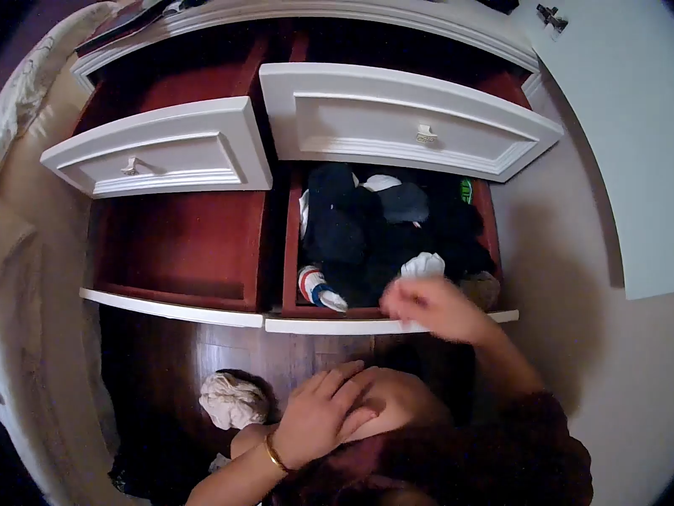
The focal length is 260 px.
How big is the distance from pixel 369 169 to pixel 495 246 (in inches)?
12.03

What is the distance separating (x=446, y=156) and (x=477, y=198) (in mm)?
165

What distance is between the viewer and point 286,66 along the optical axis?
0.231 m

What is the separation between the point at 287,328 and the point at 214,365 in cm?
42.0

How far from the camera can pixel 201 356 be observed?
61.9 cm

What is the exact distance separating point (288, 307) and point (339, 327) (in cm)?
9.2

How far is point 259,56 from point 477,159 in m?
0.397

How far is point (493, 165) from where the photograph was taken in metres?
0.392

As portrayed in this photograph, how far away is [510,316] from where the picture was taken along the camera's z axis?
0.389 metres

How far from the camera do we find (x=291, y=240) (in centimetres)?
43.7

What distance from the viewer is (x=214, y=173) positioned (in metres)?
0.354

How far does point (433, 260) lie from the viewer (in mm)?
414

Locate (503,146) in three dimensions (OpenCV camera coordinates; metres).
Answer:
(0.280, -0.181, 0.346)

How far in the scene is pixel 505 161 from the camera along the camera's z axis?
37.5 cm

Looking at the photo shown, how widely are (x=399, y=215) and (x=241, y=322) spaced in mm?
328

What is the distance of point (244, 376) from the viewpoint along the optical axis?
1.944ft

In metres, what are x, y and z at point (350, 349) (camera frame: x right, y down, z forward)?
(0.033, 0.250, 0.642)

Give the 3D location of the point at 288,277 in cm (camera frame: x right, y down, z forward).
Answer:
(-8.0, 4.1, 42.4)
